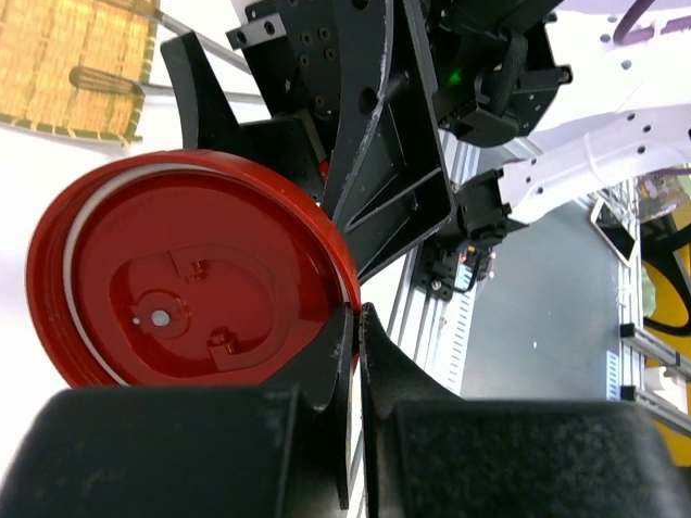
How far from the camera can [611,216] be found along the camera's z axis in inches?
36.31

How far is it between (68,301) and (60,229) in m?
0.030

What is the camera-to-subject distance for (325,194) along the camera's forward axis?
0.154 m

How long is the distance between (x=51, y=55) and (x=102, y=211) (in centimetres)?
40.6

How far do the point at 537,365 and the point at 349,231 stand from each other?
2.078ft

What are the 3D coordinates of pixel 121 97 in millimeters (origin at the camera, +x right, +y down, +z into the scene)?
(-238, -172, 449)

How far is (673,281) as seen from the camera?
145.3 centimetres

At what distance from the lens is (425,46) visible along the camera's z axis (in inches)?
5.98

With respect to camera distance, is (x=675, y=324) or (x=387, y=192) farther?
(x=675, y=324)

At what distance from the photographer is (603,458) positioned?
3.0 centimetres

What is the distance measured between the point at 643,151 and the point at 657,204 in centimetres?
67.3

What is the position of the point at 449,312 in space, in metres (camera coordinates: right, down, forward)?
(0.151, 0.077, 0.615)

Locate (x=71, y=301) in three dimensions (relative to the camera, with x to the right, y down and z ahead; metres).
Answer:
(-0.102, 0.016, 0.157)

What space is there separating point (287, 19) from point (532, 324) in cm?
65.9

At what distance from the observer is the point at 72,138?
1.381 ft

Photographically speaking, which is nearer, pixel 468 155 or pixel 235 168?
pixel 235 168

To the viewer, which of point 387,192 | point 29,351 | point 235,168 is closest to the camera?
point 235,168

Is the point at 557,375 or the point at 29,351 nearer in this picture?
the point at 29,351

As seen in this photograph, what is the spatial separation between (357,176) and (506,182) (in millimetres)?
396

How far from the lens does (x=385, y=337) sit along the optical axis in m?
0.108

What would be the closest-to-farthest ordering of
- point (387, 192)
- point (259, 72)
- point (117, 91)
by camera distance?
point (387, 192) → point (259, 72) → point (117, 91)

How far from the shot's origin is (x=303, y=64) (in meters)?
0.184

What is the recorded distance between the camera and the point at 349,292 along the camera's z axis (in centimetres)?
14.3
